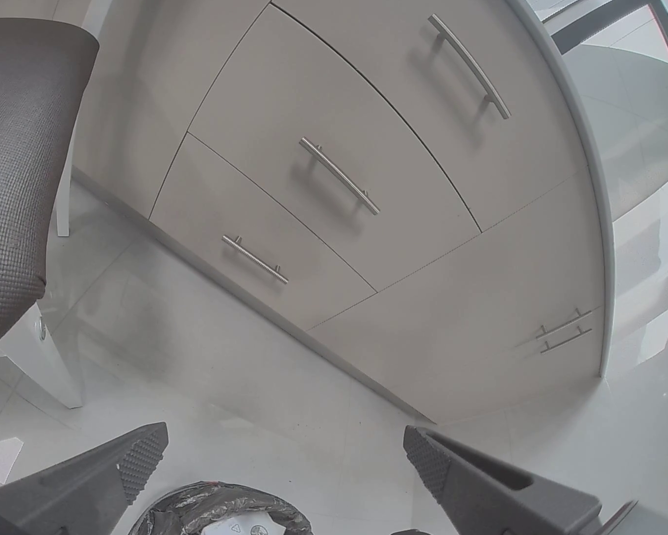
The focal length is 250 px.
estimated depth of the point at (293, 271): 50.3 cm
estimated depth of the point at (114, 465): 4.0 cm
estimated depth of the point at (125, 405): 31.4 cm
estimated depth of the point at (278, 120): 33.0 cm
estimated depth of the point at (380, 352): 64.8 cm
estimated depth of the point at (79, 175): 42.0 cm
